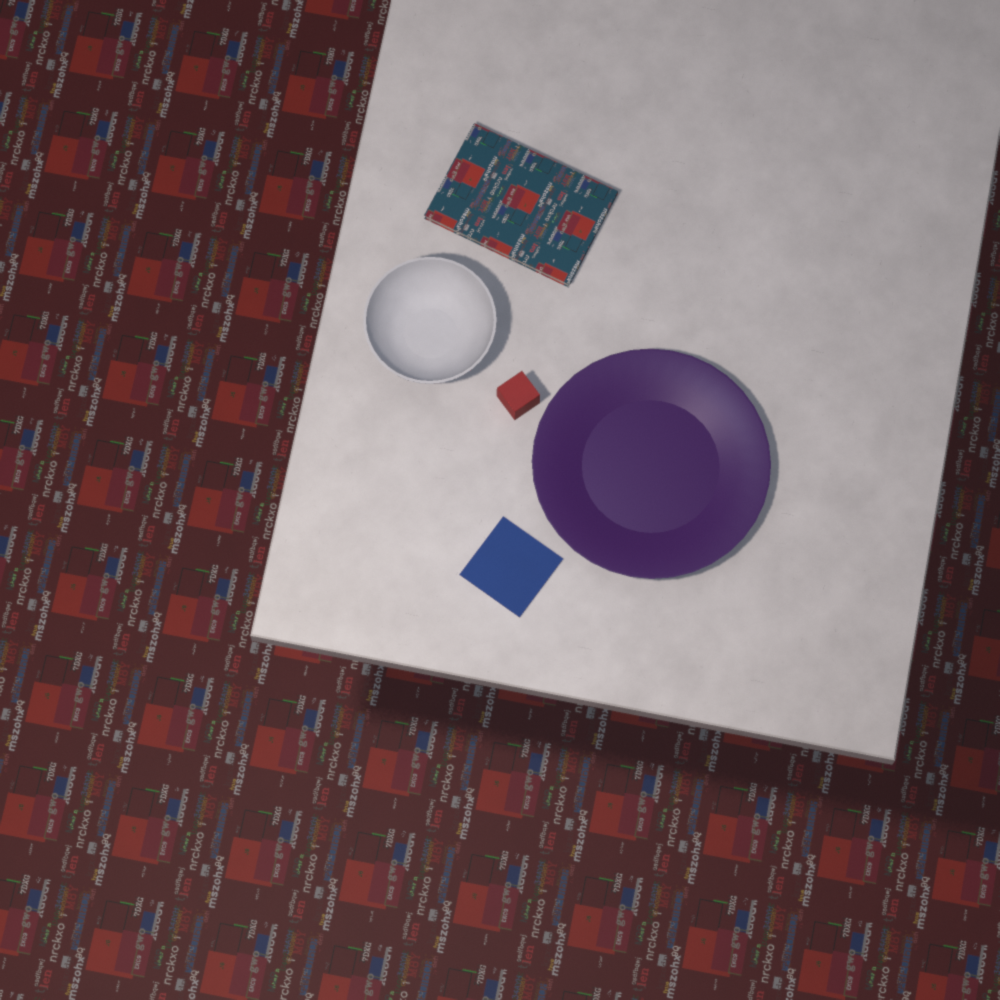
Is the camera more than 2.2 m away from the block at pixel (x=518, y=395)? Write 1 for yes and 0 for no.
1

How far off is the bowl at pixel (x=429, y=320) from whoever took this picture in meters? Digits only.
3.79

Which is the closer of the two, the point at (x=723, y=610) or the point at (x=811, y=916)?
point at (x=723, y=610)

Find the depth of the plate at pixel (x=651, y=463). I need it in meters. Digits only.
3.74

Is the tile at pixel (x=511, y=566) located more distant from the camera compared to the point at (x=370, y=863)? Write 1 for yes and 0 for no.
0

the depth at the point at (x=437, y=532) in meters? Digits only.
3.73

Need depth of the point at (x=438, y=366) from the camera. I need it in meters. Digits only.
3.77

